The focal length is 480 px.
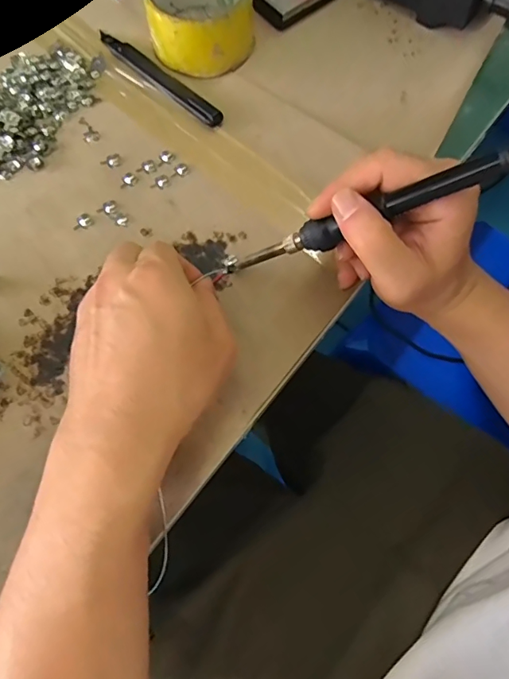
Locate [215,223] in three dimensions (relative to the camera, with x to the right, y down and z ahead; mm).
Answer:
(-28, -85, 350)

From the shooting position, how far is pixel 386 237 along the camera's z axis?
0.26m

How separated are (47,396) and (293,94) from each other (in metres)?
0.30

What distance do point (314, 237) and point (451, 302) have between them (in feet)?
0.32

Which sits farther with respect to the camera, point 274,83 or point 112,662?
point 274,83

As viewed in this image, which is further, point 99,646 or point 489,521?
point 489,521

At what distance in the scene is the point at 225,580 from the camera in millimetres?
407

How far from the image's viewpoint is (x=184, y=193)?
35.8 cm

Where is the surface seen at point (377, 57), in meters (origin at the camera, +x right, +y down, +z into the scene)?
(0.105, -0.242, 0.410)

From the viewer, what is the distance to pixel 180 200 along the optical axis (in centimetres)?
35.6

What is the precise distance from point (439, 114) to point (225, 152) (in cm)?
17.4

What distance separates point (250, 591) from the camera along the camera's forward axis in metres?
0.40

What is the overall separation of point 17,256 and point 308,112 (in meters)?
0.25

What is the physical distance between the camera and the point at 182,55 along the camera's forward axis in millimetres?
381

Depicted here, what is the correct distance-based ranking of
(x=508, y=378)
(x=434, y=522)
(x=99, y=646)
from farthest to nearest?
(x=434, y=522) → (x=508, y=378) → (x=99, y=646)

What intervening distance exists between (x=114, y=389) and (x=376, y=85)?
337 millimetres

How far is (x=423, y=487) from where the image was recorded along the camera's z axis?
17.62 inches

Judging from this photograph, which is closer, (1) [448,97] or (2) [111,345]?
(2) [111,345]

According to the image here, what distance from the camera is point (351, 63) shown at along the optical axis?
0.41 metres

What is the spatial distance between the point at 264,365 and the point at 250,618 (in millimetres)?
224

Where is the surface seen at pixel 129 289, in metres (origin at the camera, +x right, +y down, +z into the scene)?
(-0.063, -0.025, 0.241)

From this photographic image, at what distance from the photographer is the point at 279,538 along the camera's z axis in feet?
1.40

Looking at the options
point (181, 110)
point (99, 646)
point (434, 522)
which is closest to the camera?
point (99, 646)
